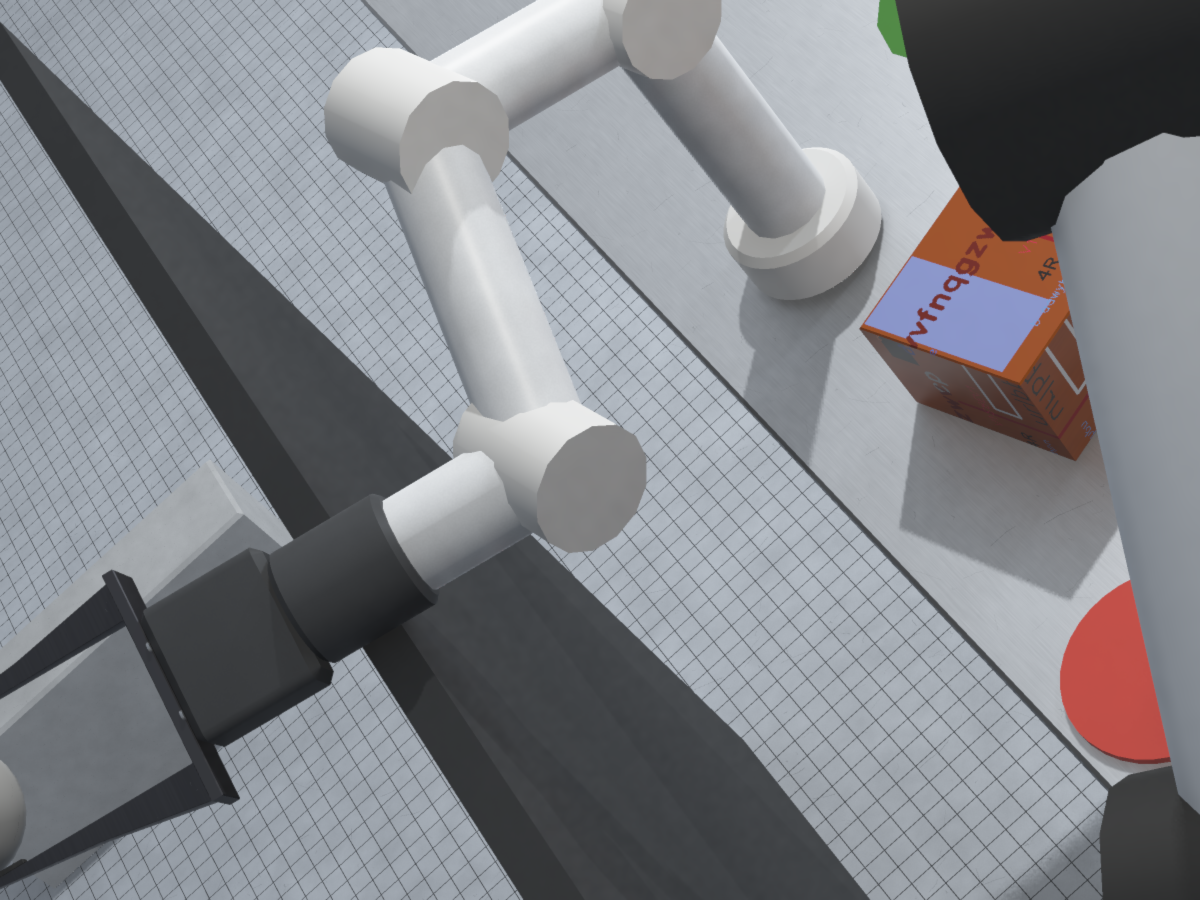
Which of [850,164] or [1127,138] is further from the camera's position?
[850,164]

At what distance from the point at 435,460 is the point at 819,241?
23.92 inches

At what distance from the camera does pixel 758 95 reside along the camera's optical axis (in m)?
1.25

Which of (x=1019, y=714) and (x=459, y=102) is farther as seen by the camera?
(x=1019, y=714)

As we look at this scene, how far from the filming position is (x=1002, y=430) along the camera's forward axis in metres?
1.18

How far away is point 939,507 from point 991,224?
19.75 inches

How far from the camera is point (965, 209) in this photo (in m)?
1.19

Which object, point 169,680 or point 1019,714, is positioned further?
point 1019,714

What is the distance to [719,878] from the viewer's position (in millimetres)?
1374

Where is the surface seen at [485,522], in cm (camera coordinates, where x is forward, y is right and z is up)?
(108.5, -4.8, -3.1)

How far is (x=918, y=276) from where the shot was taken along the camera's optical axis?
118.1 cm

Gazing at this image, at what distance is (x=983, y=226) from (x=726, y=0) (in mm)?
350

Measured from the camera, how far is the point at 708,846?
1.44m

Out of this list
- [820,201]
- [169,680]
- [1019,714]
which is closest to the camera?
[169,680]

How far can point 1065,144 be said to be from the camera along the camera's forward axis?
66.5cm

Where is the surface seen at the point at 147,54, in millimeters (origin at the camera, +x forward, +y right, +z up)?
(3456, -607, 531)

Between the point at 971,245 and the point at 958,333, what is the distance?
5.0 centimetres

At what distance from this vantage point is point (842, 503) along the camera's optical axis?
1.22 m

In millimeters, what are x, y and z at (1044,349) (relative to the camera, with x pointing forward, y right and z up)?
(1117, 193, 44)

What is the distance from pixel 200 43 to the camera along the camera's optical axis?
11.155ft

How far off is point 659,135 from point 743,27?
8.0cm

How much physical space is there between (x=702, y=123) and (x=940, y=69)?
0.56 m

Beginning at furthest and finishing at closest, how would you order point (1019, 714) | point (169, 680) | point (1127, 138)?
point (1019, 714) > point (169, 680) > point (1127, 138)
